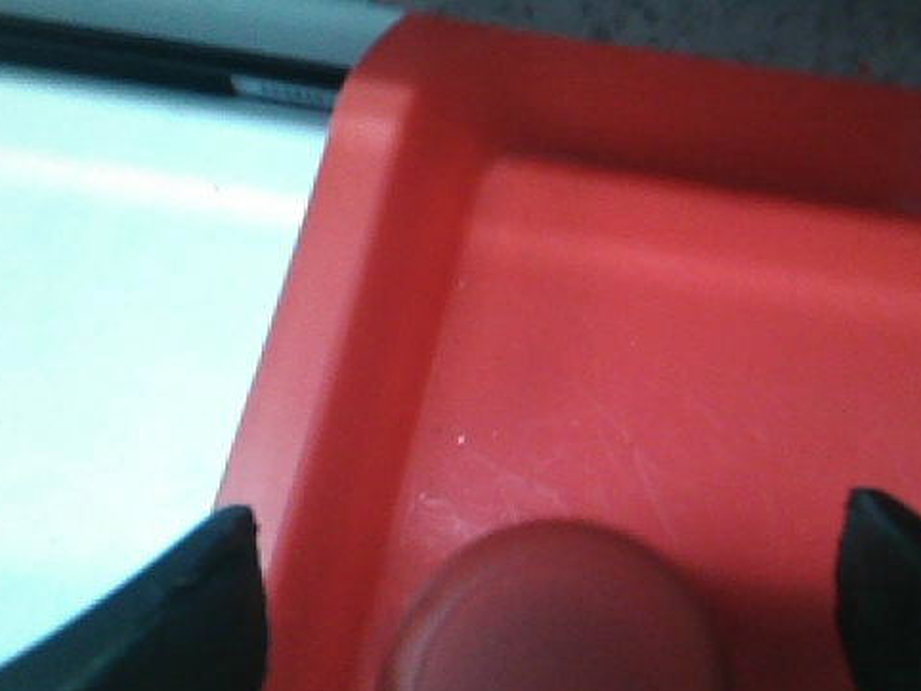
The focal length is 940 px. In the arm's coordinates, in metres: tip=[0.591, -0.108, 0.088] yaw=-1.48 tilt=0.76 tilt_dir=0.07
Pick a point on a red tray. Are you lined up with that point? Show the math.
Red tray: pixel (673, 298)
Spot straight below the gripper: (563, 616)
Offset right in the picture ~ 0.024 m
Offset up in the picture ~ 0.061 m
Picture right, in the arm's axes = (cos(yaw), sin(yaw)) = (cos(-1.48), sin(-1.48)) = (0.091, -0.996)
Picture up, in the arm's axes = (-sin(yaw), cos(yaw)) = (0.996, 0.091)
Move = offset right * picture right + offset up * picture up = 0.024 * (0.091, -0.996) + 0.061 * (0.996, 0.091) = (0.063, -0.018) m
Target = tip + move = (0.591, -0.108) + (0.063, -0.018) = (0.654, -0.126) m
Distance to move = sqrt(0.063**2 + (-0.018)**2) = 0.066 m
Lined up (within 0.02 m)? 0.066 >= 0.02, so no
